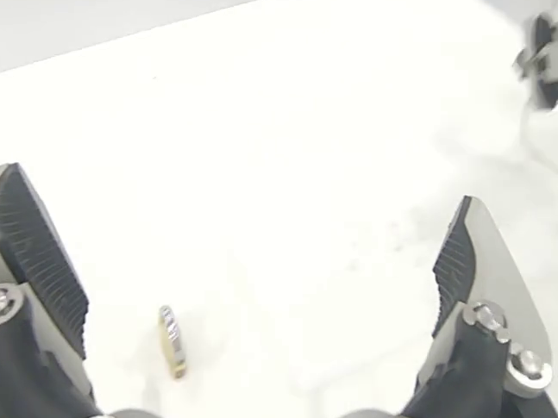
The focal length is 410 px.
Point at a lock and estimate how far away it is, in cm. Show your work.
Position in the image: (173, 340)
Edge pixels: (163, 305), (179, 378)
Size in the image = √((179 - 163)² + (378 - 305)²) = 75 px
Real size ≈ 5.3 cm
Depth = focal length × real size / size in the image = 410 × 5.3 / 75 = 29.0 cm
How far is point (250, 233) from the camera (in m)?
0.370
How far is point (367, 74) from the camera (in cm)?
51.9
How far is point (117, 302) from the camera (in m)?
0.320
